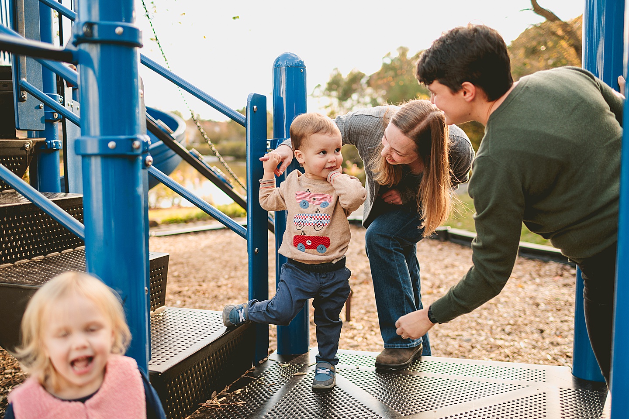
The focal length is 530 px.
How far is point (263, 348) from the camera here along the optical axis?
2.51 m

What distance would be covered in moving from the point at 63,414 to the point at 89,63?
2.66 feet

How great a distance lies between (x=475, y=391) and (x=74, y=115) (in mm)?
2162

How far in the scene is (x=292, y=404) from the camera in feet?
6.65

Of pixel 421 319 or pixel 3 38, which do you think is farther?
pixel 421 319

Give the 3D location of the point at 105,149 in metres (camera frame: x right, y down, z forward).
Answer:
(-0.50, -0.14, 1.26)

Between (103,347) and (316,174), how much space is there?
3.92 ft

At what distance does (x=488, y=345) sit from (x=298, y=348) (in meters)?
1.66

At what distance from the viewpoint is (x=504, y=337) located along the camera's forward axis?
12.1 feet

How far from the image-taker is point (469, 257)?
6105 millimetres

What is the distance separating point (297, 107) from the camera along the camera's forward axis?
2463 mm

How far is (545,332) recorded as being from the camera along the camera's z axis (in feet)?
12.3

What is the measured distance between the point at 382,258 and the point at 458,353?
4.52 ft

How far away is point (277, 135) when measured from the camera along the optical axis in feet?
8.18

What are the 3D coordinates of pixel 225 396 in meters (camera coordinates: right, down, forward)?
(-0.36, 0.75, 2.12)

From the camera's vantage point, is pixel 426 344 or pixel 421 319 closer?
pixel 421 319

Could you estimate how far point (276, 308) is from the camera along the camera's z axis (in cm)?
216

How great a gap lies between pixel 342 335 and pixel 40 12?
9.99 feet

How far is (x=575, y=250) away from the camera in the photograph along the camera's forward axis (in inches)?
62.3

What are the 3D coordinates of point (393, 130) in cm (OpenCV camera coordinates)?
(32, -32, 216)

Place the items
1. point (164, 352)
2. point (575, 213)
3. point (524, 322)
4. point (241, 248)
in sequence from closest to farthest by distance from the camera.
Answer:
1. point (575, 213)
2. point (164, 352)
3. point (524, 322)
4. point (241, 248)

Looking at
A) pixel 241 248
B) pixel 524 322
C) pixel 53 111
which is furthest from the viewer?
pixel 241 248

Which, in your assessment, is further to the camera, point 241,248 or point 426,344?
point 241,248
